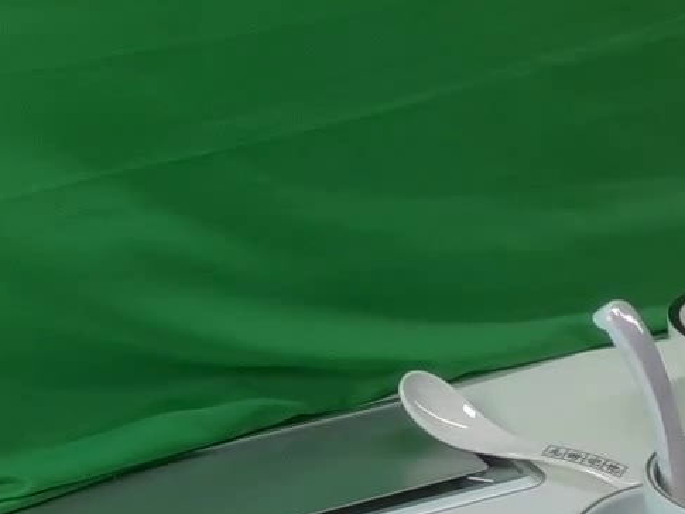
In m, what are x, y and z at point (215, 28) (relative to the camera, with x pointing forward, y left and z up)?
(0.635, 0.063, 0.113)

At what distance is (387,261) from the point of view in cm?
71.9

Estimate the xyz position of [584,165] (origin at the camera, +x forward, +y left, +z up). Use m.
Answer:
(0.754, -0.138, 0.052)

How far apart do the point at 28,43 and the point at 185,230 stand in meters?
0.125

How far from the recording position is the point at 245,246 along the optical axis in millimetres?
678

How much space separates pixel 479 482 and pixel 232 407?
0.140m

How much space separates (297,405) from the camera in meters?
0.708

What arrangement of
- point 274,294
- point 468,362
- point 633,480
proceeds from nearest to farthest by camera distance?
1. point 633,480
2. point 274,294
3. point 468,362

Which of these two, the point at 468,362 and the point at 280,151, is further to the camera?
the point at 468,362

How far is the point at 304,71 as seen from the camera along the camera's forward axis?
2.171 ft

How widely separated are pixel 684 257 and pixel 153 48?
366mm

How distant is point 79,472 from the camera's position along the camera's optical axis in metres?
0.644

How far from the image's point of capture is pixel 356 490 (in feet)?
2.088

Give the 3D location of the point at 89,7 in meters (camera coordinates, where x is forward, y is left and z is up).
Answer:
(0.605, 0.120, 0.118)

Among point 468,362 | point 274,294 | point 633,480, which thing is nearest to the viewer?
point 633,480

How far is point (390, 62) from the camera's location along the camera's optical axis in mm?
681

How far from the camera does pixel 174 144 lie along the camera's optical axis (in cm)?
64.4

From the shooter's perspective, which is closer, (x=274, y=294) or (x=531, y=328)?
(x=274, y=294)

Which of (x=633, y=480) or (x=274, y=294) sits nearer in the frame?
(x=633, y=480)

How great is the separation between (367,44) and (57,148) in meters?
0.171

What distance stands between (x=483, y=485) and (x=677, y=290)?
0.774 ft

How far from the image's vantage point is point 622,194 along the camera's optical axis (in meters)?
0.772

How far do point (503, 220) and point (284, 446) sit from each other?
0.184m
